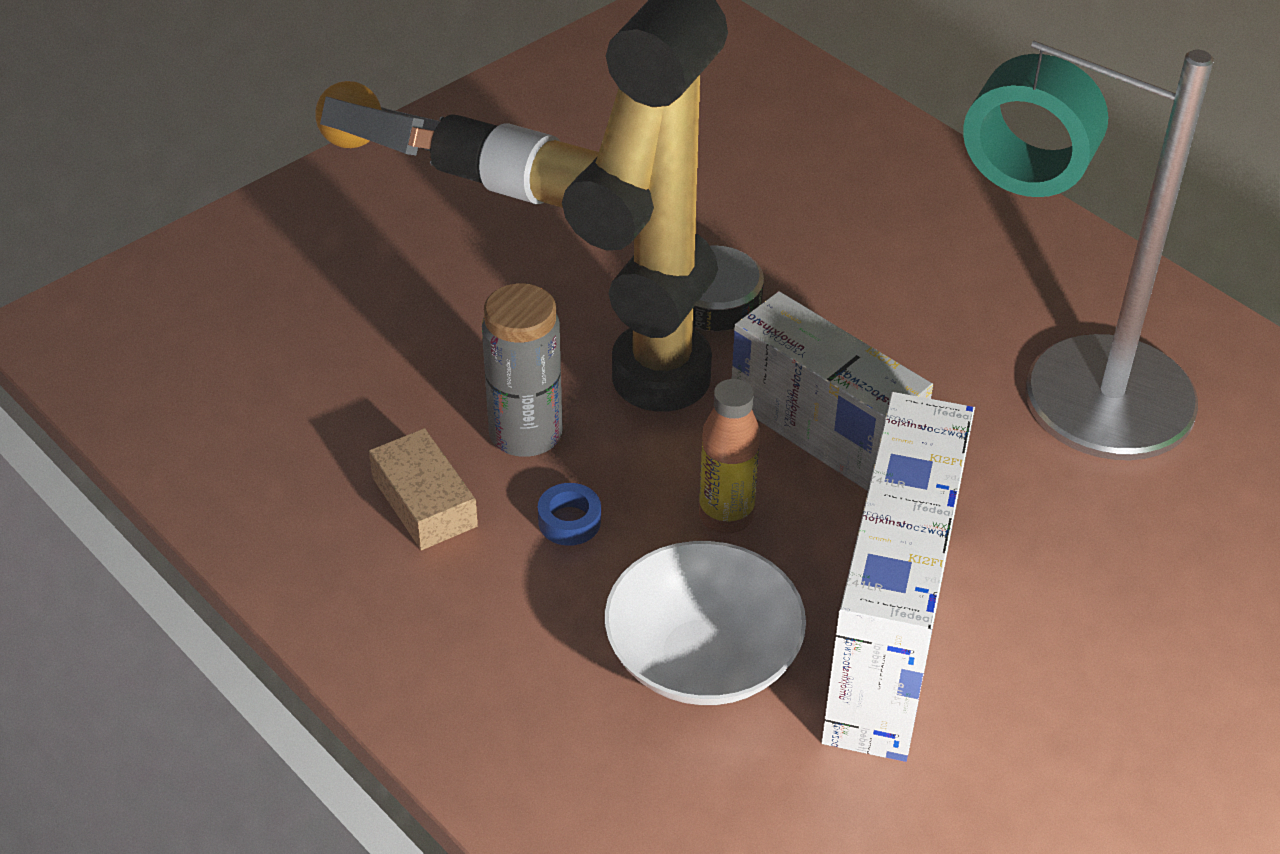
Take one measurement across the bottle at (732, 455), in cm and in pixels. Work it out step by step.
Actual span ~ 4.3 cm
Edges: (702, 454), (757, 457)
Apparent span = sqrt((757 - 702)**2 + (457 - 454)**2) = 55 px
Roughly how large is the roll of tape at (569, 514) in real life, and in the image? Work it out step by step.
Actual span ~ 5.0 cm
Edges: (538, 514), (600, 514)
Apparent span = 600 - 538 = 62 px
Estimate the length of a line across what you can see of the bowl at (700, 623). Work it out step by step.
Actual span ~ 15.0 cm
Edges: (605, 623), (805, 623)
Apparent span = 805 - 605 = 200 px
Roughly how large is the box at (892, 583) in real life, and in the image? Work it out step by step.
Actual span ~ 26.4 cm
Edges: (860, 751), (928, 399)
Apparent span = sqrt((928 - 860)**2 + (751 - 399)**2) = 359 px
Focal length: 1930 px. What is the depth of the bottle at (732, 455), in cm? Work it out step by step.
Distance = focal length * actual span / apparent span = 1930 * 4.3 / 55 = 150.9 cm
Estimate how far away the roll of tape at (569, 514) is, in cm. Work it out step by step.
Distance = focal length * actual span / apparent span = 1930 * 5.0 / 62 = 155.6 cm
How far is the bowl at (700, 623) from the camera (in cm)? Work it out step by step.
Distance = focal length * actual span / apparent span = 1930 * 15.0 / 200 = 144.8 cm
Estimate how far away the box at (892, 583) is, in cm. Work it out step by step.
Distance = focal length * actual span / apparent span = 1930 * 26.4 / 359 = 141.9 cm
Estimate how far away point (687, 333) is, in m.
1.619
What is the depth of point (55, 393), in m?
1.658
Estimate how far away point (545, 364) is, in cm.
153.8
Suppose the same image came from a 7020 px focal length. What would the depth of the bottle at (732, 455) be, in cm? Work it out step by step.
Distance = focal length * actual span / apparent span = 7020 * 4.3 / 55 = 548.8 cm
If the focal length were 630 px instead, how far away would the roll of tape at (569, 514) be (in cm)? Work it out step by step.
Distance = focal length * actual span / apparent span = 630 * 5.0 / 62 = 50.8 cm
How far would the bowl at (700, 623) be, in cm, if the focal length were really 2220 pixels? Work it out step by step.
Distance = focal length * actual span / apparent span = 2220 * 15.0 / 200 = 166.5 cm
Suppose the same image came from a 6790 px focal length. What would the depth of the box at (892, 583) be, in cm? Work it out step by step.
Distance = focal length * actual span / apparent span = 6790 * 26.4 / 359 = 499.3 cm
